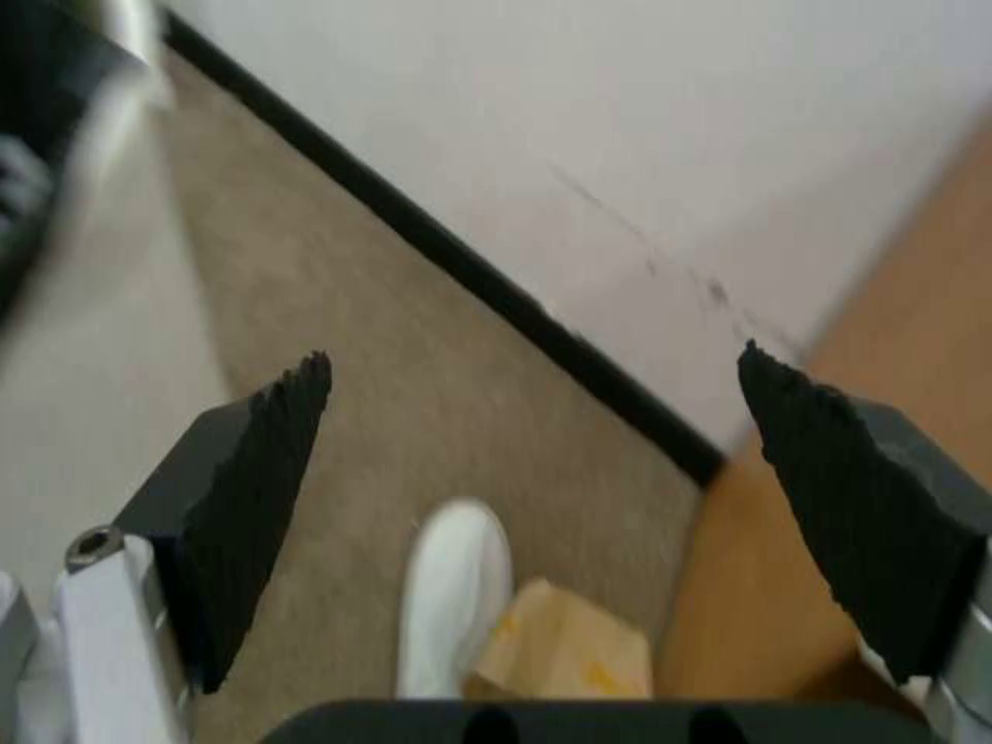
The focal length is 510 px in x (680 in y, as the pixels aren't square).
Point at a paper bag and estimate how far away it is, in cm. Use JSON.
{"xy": [556, 647], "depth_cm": 45.8}
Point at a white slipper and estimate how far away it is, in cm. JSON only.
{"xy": [460, 571], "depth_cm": 53.0}
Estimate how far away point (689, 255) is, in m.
0.584
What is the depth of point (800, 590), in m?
0.348
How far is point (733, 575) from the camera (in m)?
0.475
